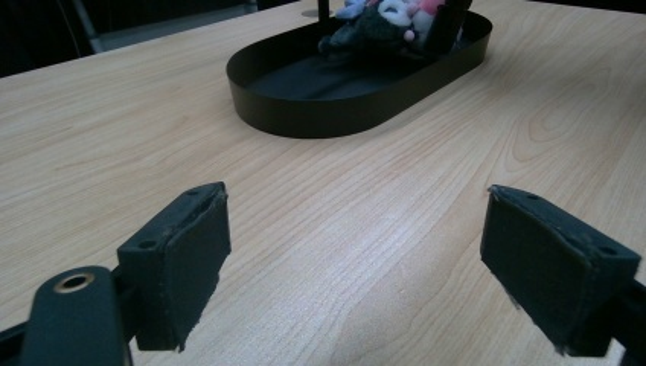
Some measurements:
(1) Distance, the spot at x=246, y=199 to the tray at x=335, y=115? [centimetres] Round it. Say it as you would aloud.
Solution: nine centimetres
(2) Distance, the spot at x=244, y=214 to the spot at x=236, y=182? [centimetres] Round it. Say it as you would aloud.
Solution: three centimetres
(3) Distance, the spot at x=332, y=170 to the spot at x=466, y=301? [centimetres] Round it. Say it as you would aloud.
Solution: eleven centimetres
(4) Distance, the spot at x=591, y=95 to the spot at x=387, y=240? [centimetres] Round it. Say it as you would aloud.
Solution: twenty-four centimetres
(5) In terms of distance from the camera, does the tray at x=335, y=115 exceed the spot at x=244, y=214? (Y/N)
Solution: Y
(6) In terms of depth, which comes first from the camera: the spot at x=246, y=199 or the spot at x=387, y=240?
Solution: the spot at x=387, y=240
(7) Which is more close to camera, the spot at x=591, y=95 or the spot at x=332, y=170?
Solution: the spot at x=332, y=170
